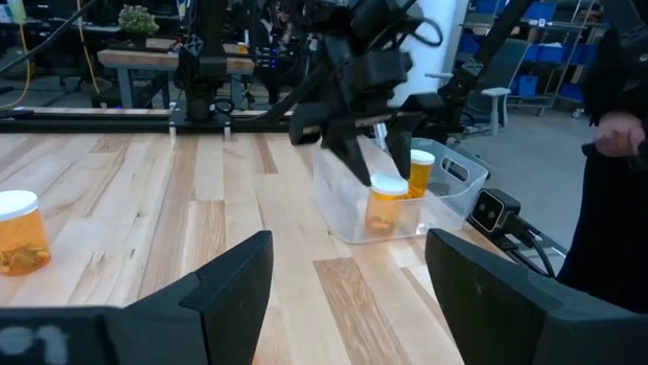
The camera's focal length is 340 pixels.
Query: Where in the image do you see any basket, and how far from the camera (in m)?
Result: column 445, row 199, 0.411 m
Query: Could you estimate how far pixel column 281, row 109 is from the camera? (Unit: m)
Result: 0.765
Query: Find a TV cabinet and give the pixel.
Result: not visible
